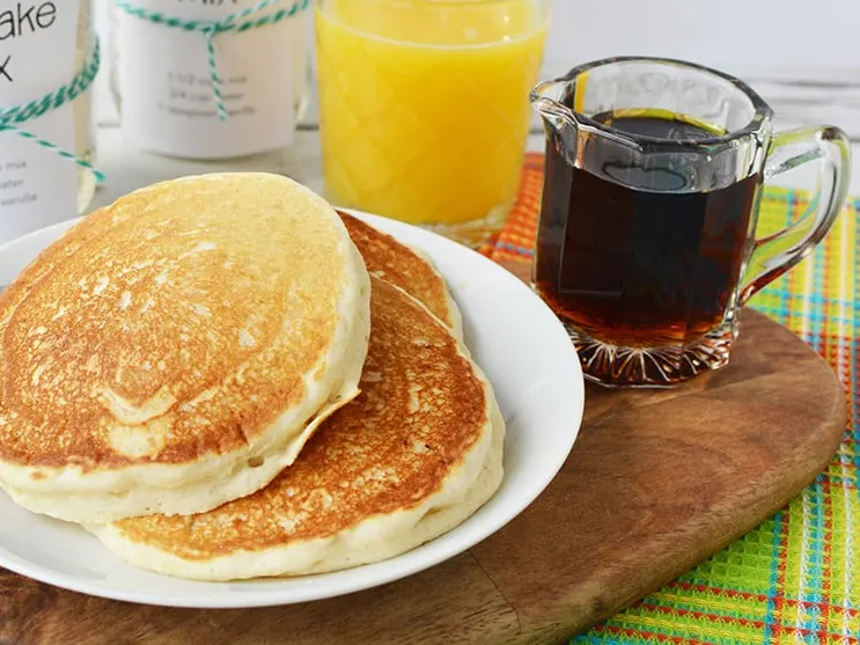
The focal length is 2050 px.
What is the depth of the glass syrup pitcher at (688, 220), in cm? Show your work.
Endpoints: (667, 58), (667, 386)
Actual size ≈ 9.9 cm
Apparent size = 386 - 58 = 328 px
Distance = focal length * actual size / apparent size = 2050 * 9.9 / 328 = 61.9 cm
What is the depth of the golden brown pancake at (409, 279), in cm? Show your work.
Endpoints: (338, 210), (460, 340)
Actual size ≈ 5.3 cm
Apparent size = sqrt((460 - 338)^2 + (340 - 210)^2) = 178 px
Distance = focal length * actual size / apparent size = 2050 * 5.3 / 178 = 61.0 cm
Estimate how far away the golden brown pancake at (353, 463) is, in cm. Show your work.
Endpoints: (144, 569), (428, 308)
Actual size ≈ 9.9 cm
Apparent size = sqrt((428 - 144)^2 + (569 - 308)^2) = 386 px
Distance = focal length * actual size / apparent size = 2050 * 9.9 / 386 = 52.6 cm
